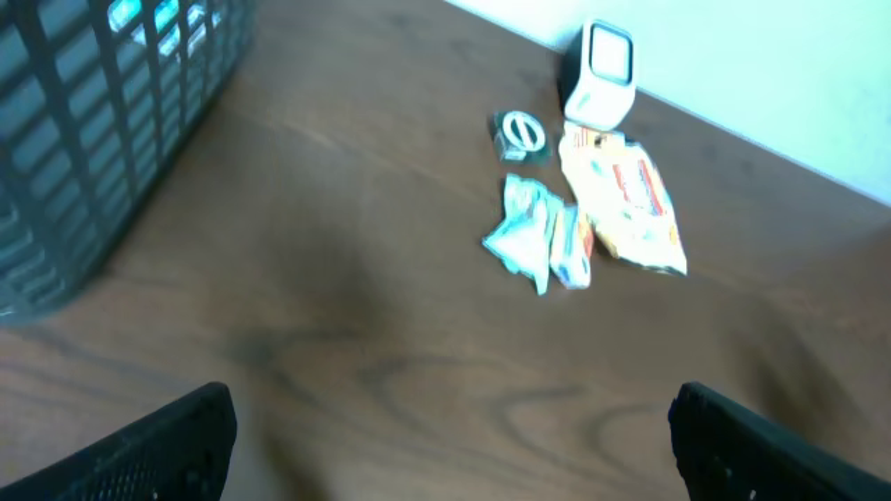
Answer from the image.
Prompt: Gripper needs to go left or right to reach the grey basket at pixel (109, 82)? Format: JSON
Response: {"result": "left"}

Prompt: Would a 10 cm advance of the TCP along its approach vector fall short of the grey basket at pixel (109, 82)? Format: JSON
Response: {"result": true}

